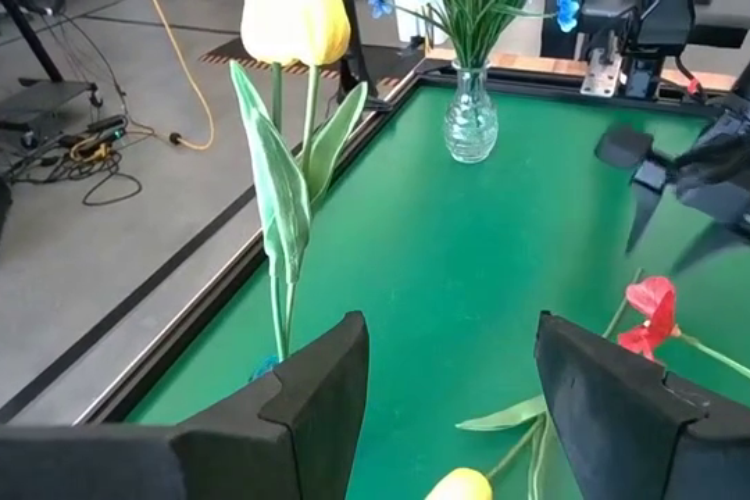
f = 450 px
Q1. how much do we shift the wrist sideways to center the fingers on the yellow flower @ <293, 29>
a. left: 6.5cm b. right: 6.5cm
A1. a.

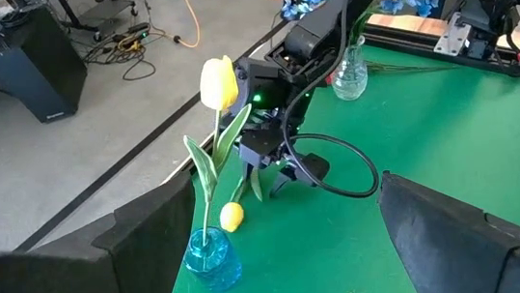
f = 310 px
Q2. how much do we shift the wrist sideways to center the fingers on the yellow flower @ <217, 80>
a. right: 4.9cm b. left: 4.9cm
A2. b.

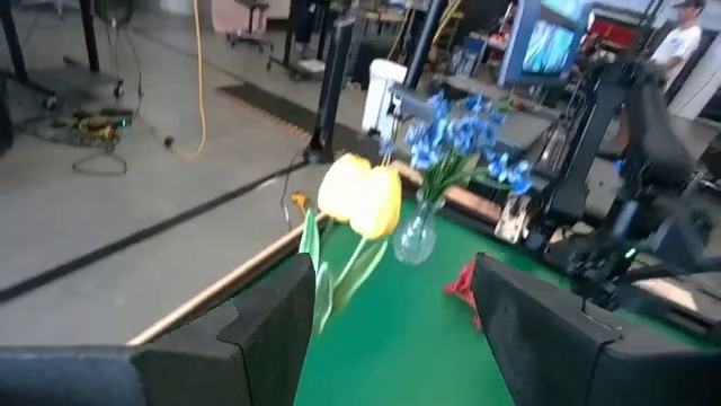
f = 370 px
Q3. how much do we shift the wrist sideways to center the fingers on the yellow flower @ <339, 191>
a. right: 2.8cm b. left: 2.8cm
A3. b.

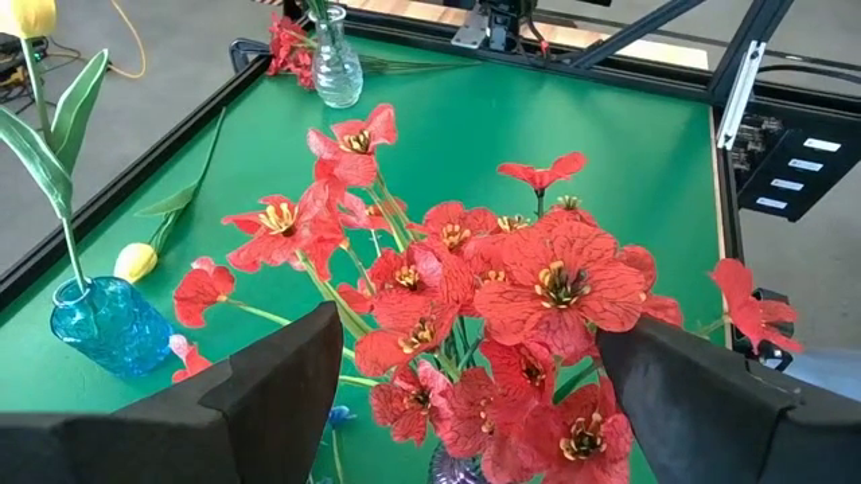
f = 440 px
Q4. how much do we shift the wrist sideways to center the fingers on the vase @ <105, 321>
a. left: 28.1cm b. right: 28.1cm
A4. a.

